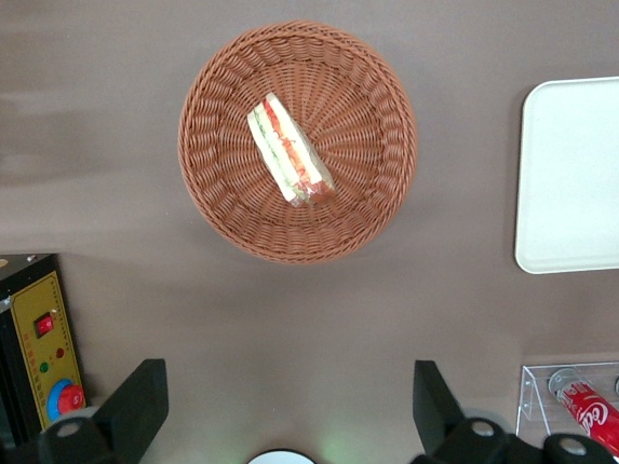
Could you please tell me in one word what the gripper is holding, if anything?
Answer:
Nothing
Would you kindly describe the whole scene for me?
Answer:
A round woven wicker basket with a wrapped sandwich in it sits on a plain grey-brown surface. To the right are a white rectangular tray and a clear container with a red-labelled bottle, both partly out of view. At the left edge is a black and yellow device with red and blue controls, and the dark gripper fingers show along the bottom.
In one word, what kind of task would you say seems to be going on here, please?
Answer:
Sorting
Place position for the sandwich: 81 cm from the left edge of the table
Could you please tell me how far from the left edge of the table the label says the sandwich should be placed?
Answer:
The label says the sandwich should be placed 81 cm from the left edge of the table.
Please report the distance between the lens and the sandwich @ (290,151). (Unit: m) No need to be exact.
Answer:
0.47
how far is it the sandwich @ (290,151) to pixel (142,351)
(Unit: m) No need to be exact.
Answer:
0.41
